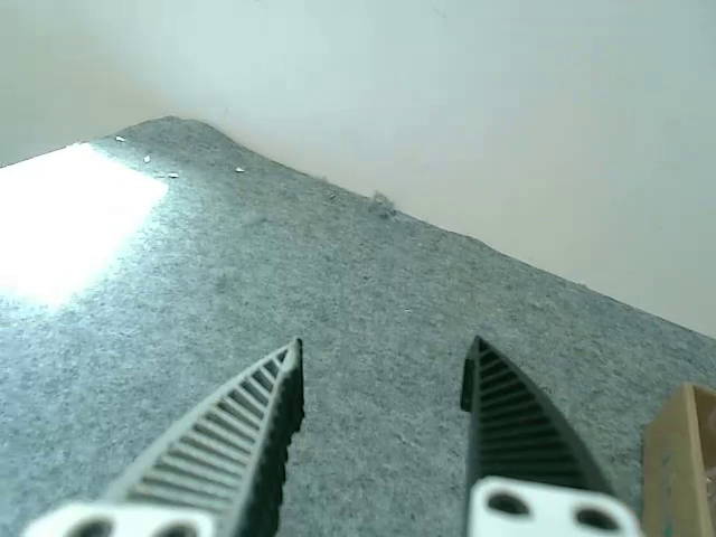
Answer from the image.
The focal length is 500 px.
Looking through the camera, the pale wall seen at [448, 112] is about 48.5 cm away.
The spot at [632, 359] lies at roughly 42.9 cm from the camera.
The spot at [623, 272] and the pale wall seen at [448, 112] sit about 23.2 cm from each other.
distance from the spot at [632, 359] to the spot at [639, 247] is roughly 11.4 cm
